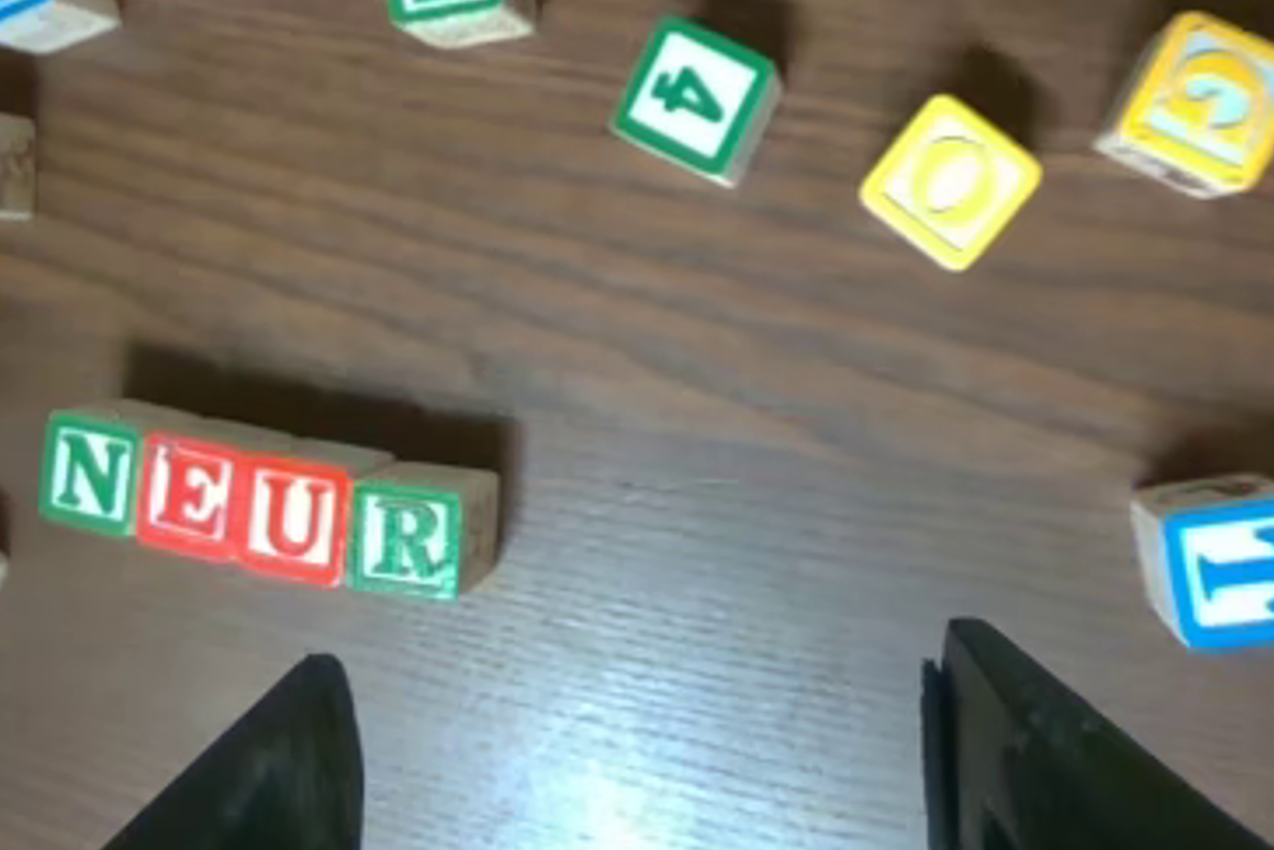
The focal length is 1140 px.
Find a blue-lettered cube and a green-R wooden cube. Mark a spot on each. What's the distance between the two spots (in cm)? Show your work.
Blue-lettered cube: pixel (1230, 529), depth ≈ 24.3 cm
Green-R wooden cube: pixel (701, 103), depth ≈ 26.6 cm
Offset in the image plane ≈ 14.8 cm
Depth offset = 26.6 - 24.3 = 2.3 cm
Distance = √(offset in the image plane² + depth offset²) = √(14.8² + 2.3²) = 15.0 cm
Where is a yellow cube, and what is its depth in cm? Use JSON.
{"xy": [1223, 85], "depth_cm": 24.0}
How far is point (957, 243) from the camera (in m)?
0.26
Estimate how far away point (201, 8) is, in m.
0.33
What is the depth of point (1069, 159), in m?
0.28
